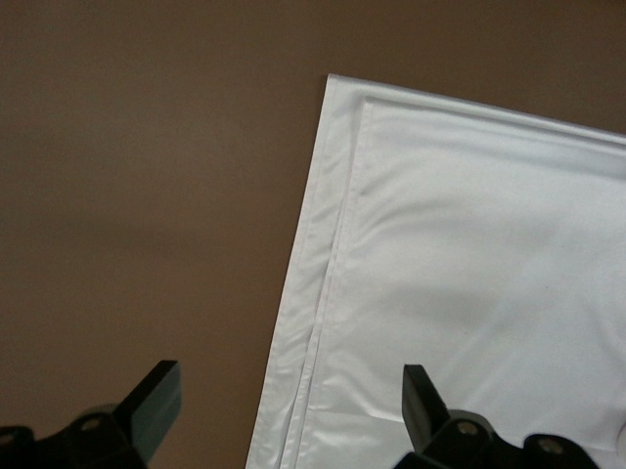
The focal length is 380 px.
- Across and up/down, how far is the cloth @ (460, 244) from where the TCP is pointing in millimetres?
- Shift it 167 millimetres right and 34 millimetres up.
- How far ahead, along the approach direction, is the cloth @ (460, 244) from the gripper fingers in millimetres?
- It's 253 millimetres.
